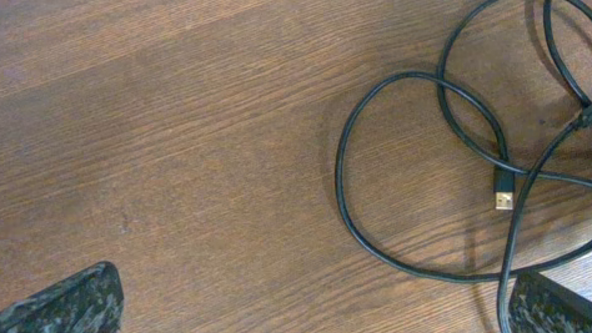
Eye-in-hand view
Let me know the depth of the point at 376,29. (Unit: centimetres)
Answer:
That's 34.6 centimetres.
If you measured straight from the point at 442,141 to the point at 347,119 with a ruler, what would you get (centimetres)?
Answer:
That's roughly 7.9 centimetres.
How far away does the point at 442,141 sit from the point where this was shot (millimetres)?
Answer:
Depth: 322 millimetres.
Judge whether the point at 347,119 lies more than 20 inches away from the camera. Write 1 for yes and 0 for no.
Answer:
0
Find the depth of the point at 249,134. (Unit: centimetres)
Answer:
I'd say 34.2 centimetres.
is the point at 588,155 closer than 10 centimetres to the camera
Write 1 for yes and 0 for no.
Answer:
0
